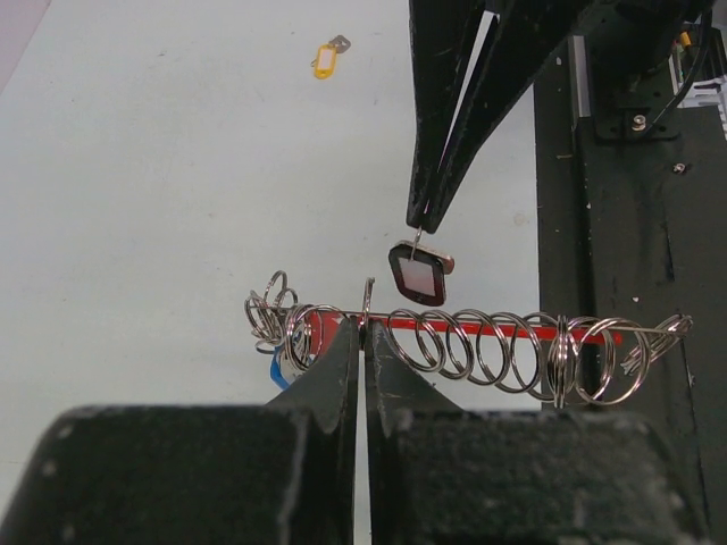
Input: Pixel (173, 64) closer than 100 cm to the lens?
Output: Yes
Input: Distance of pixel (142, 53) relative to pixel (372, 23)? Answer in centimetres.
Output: Around 31.3 cm, point to point.
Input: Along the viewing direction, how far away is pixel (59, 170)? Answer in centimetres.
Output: It's 53.3 cm away.
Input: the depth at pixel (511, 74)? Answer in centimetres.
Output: 11.5 cm, roughly.
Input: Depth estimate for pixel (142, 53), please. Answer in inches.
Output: Around 23.2 in.
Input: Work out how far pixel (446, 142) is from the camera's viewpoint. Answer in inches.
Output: 5.4 in or so.
